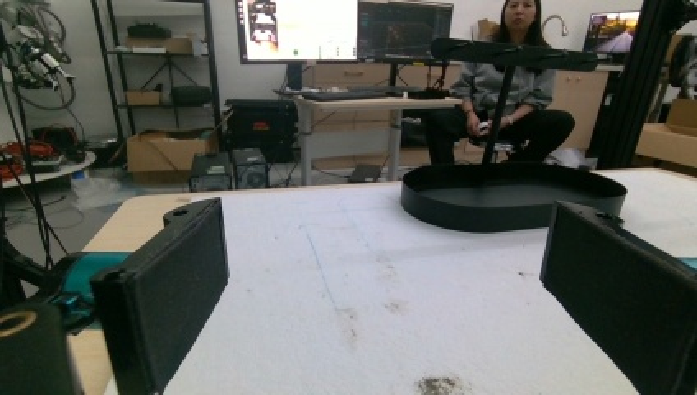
* **lens-to-tray at <512, 208> distance (m):** 0.38
* **the spot at pixel <336, 17> observed depth (m):** 1.72
* **closer to camera (the spot at pixel <597, 76> vs the spot at pixel <521, 218>):** spot at pixel <521, 218>
